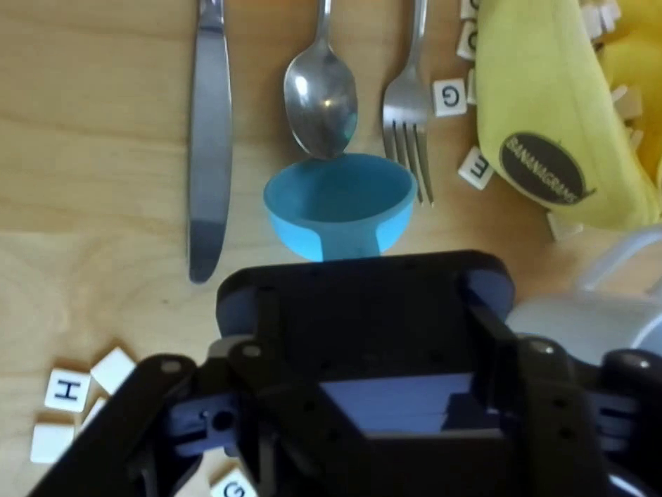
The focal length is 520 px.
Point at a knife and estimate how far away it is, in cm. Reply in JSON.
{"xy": [211, 89], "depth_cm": 26.8}
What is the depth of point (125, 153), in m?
0.263
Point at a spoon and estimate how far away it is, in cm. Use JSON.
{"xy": [321, 86], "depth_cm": 27.8}
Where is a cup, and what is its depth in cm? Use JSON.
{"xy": [596, 321], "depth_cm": 24.0}
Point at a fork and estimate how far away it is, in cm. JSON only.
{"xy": [408, 96], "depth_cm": 28.9}
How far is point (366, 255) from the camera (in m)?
0.192
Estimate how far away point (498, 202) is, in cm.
30.7
